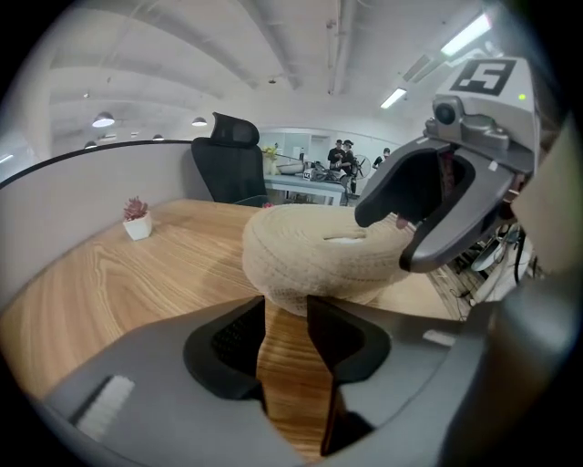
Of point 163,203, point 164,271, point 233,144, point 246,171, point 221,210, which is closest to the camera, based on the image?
point 164,271

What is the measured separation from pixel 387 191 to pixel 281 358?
0.175 metres

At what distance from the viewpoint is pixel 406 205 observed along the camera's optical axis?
115 mm

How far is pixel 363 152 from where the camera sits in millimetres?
4018

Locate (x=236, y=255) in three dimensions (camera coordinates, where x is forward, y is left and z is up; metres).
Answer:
(0.211, 0.084, -0.038)

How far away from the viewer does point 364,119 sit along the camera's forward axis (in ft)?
11.331

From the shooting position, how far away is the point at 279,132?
4432mm

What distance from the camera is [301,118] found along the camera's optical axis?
392.1 cm

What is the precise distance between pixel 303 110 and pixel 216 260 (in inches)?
217.53

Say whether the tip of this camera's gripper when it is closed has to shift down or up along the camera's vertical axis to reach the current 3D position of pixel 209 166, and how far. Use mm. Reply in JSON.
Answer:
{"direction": "up", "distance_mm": 360}

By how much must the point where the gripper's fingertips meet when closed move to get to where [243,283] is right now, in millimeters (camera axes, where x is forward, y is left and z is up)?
(55, 66, -12)

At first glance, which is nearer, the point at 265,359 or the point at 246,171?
the point at 265,359

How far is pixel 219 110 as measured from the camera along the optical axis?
4.050 meters

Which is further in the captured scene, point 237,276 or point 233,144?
point 233,144

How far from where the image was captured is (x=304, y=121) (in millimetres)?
3969

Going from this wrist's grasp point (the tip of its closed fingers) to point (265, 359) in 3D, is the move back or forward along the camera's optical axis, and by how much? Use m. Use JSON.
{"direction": "back", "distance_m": 0.018}

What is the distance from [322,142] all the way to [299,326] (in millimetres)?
5398

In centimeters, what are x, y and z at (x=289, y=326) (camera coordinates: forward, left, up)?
(12.1, 0.0, -9.4)

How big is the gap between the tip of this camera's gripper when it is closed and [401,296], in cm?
15.7

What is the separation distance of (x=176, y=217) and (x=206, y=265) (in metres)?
0.257

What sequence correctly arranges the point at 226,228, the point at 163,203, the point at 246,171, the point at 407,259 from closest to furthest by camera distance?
the point at 407,259 → the point at 226,228 → the point at 163,203 → the point at 246,171

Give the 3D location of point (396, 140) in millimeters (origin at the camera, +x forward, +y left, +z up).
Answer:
(3502, -3710, 3144)

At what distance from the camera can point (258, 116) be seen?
13.433ft

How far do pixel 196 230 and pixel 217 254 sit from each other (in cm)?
11.7

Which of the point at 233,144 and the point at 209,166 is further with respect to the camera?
the point at 233,144

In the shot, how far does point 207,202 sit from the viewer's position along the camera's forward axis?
454 millimetres

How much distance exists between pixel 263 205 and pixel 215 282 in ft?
2.207
